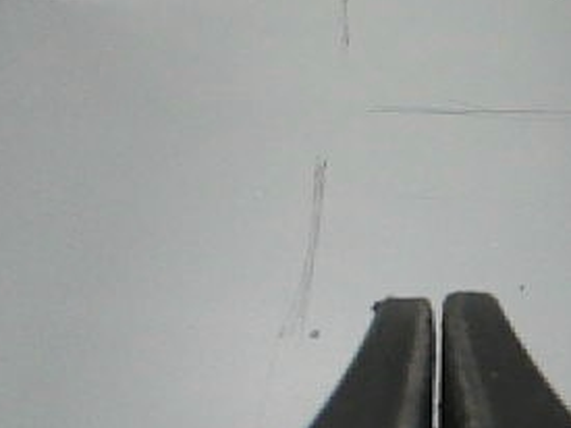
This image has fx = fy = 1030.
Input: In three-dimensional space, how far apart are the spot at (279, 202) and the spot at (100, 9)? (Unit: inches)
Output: About 25.1 inches
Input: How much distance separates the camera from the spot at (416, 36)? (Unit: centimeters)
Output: About 183.6 centimeters
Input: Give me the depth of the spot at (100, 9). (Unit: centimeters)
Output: About 193.2 centimeters
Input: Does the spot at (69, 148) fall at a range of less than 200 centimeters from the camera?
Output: Yes
